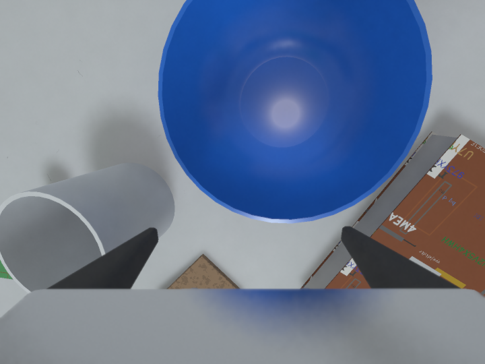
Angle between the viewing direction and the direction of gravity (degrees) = 18
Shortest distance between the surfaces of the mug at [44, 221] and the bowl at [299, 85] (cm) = 5.0
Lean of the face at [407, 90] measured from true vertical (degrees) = 25
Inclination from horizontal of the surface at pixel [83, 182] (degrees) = 90
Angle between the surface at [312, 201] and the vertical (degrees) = 28
